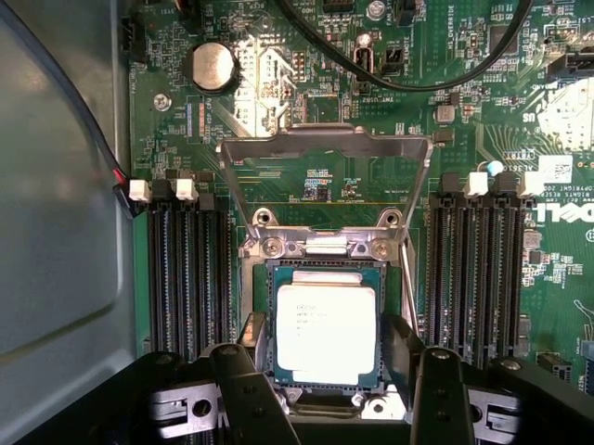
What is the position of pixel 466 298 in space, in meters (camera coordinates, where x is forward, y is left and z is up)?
(0.156, -0.073, -0.031)

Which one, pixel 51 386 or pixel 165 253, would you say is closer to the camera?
pixel 51 386

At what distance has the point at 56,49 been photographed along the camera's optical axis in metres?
0.126

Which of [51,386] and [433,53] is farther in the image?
[433,53]

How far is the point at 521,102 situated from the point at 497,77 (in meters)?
0.014

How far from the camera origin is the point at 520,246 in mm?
151

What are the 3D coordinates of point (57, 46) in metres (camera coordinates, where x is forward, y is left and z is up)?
(0.127, 0.084, 0.063)

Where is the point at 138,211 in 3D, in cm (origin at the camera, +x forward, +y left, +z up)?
(16.2, 7.0, 0.7)

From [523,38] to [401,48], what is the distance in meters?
0.053

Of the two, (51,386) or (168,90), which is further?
(168,90)

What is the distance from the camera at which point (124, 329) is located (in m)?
0.170

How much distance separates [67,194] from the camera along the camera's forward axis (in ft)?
0.437

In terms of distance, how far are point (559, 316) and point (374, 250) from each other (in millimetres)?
84

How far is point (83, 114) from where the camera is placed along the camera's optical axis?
0.139 meters

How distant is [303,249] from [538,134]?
0.109 meters

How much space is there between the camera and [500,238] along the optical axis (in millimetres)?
153

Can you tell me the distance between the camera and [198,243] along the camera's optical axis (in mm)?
165

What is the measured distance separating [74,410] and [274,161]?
115mm

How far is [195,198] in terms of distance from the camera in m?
0.151

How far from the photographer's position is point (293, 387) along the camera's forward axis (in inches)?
6.37
